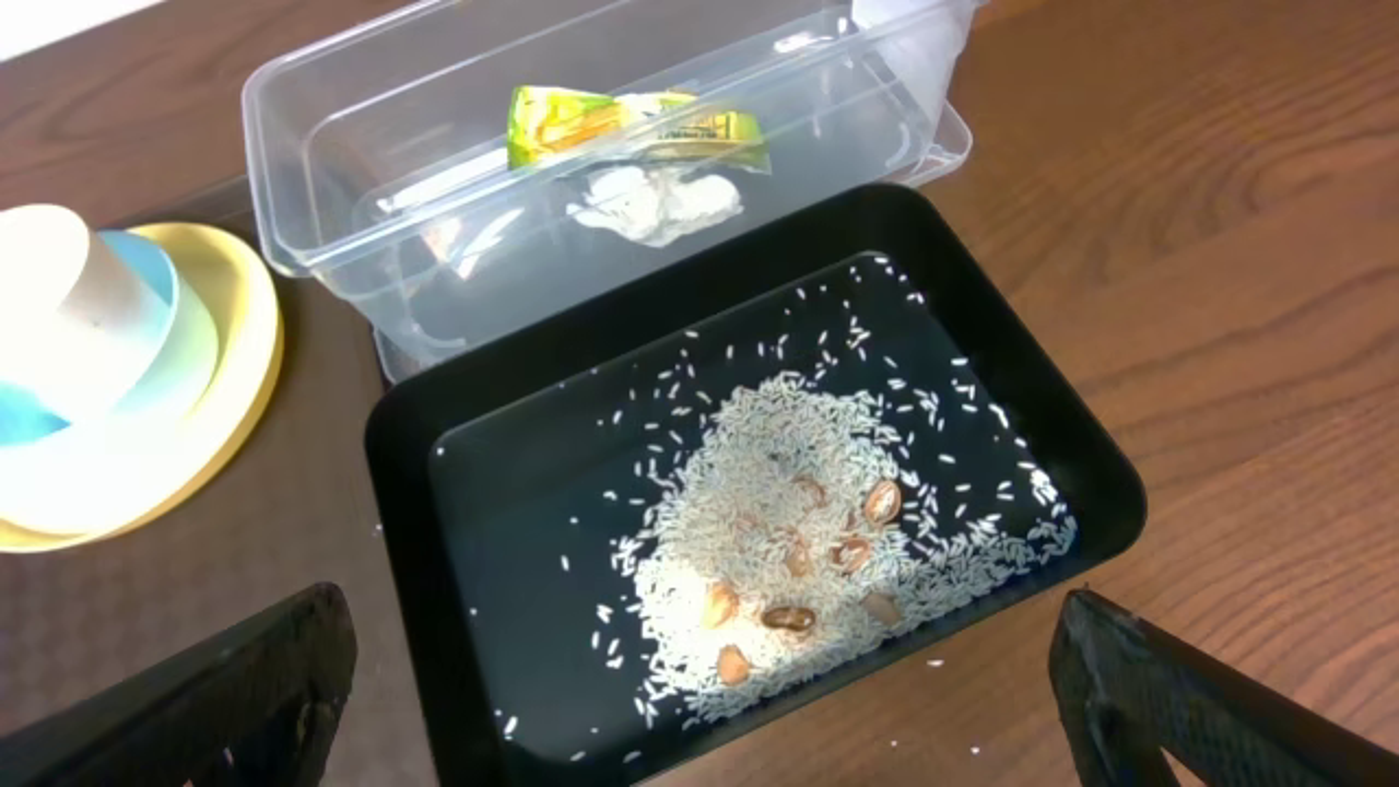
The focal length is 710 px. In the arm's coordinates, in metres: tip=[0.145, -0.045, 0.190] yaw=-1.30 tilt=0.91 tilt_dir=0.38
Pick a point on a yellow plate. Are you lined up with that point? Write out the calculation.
Yellow plate: at (221, 265)
Going straight down, the gripper lands at: (763, 714)
Error right in the picture ≈ -0.282 m
Error up in the picture ≈ 0.221 m
Picture right, in the arm's axes = (cos(yaw), sin(yaw)) = (cos(-1.30), sin(-1.30)) = (0.267, -0.964)
Picture up, in the arm's axes = (-sin(yaw), cos(yaw)) = (0.964, 0.267)
Move = error right × picture right + error up × picture up = -0.282 × (0.267, -0.964) + 0.221 × (0.964, 0.267) = (0.138, 0.331) m
Goal = tip + move = (0.145, -0.045) + (0.138, 0.331) = (0.283, 0.286) m
Distance to move = √(0.138² + 0.331²) = 0.359 m
Lined up (within 0.02 m)? 0.359 ≥ 0.02, so no
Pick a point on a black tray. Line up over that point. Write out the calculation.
Black tray: at (497, 457)
Going straight down, the gripper lands at: (763, 714)
Error right in the picture ≈ -0.118 m
Error up in the picture ≈ 0.110 m
Picture right, in the arm's axes = (cos(yaw), sin(yaw)) = (cos(-1.30), sin(-1.30)) = (0.267, -0.964)
Picture up, in the arm's axes = (-sin(yaw), cos(yaw)) = (0.964, 0.267)
Move = error right × picture right + error up × picture up = -0.118 × (0.267, -0.964) + 0.110 × (0.964, 0.267) = (0.075, 0.143) m
Goal = tip + move = (0.145, -0.045) + (0.075, 0.143) = (0.220, 0.098) m
Distance to move = √(0.075² + 0.143²) = 0.161 m
Lined up before moving (within 0.02 m)? 0.161 ≥ 0.02, so no
